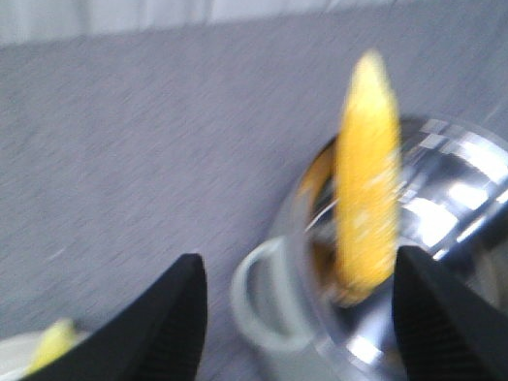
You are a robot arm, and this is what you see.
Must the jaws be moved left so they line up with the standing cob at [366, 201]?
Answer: no
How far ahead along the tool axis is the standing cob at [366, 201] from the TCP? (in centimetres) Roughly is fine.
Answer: about 22 centimetres
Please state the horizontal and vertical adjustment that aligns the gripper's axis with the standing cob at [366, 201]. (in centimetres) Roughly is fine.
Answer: 6 centimetres to the right, 9 centimetres down
